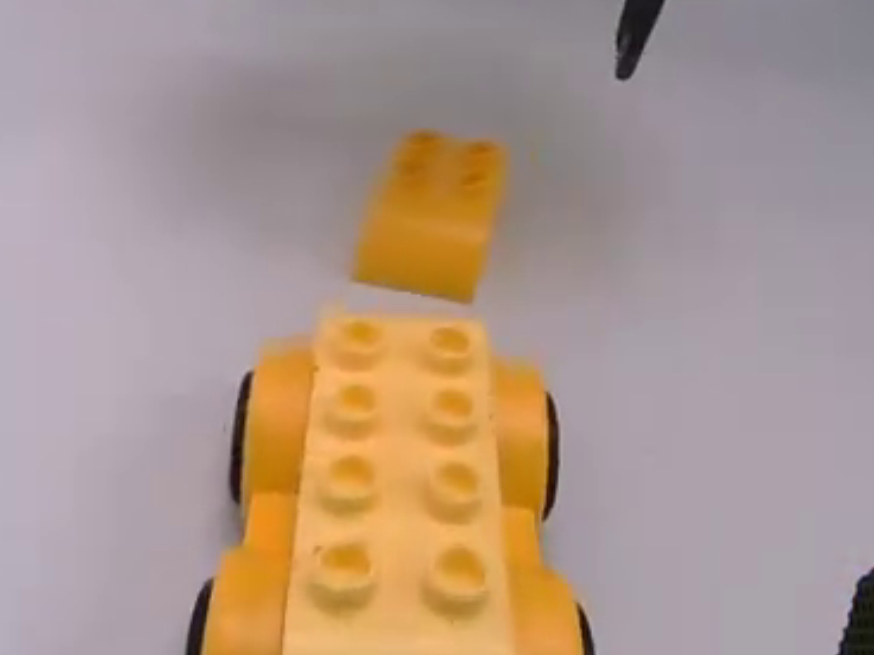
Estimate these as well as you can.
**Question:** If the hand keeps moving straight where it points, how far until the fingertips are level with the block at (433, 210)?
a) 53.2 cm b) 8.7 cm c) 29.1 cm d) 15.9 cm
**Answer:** d)

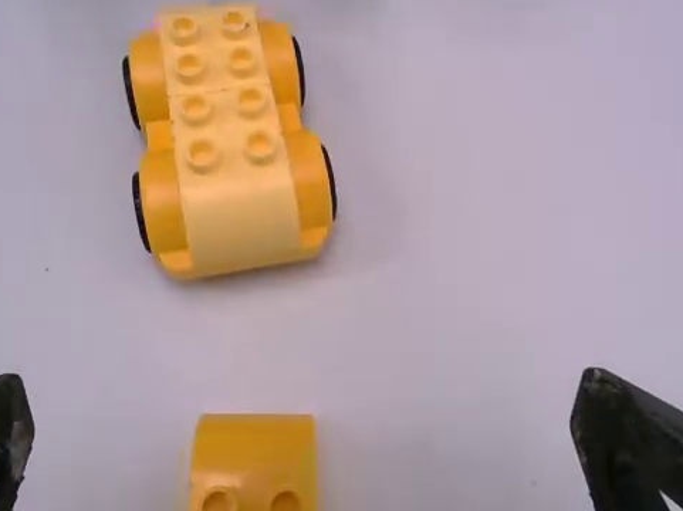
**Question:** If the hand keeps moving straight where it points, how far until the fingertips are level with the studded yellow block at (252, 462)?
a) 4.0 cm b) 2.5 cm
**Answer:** b)

